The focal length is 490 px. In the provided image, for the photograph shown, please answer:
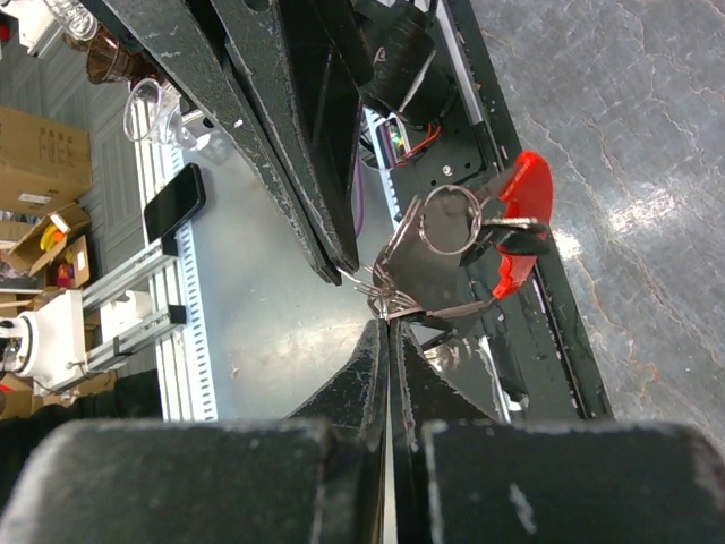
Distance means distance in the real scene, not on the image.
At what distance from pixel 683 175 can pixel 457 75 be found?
241 millimetres

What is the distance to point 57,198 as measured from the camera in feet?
9.007

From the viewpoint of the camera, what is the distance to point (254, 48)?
0.440 feet

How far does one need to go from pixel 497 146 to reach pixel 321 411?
17.31 inches

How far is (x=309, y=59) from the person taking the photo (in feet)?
0.546

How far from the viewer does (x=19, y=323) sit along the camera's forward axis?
832mm

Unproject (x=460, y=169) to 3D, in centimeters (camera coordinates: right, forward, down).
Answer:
(9.9, 48.2, -10.2)

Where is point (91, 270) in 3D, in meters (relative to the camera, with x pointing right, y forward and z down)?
(-1.378, 2.579, -0.009)

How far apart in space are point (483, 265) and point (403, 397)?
1.274ft

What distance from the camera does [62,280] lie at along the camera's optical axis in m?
2.647

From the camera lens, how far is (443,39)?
1.693ft

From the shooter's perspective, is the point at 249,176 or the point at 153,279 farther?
the point at 153,279

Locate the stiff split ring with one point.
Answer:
[450, 219]

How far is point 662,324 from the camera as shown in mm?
369

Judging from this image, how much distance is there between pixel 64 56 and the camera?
124.42 inches

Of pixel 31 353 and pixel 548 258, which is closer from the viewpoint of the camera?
pixel 548 258

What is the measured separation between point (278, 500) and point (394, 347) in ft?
0.294

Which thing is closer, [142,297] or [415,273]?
[415,273]
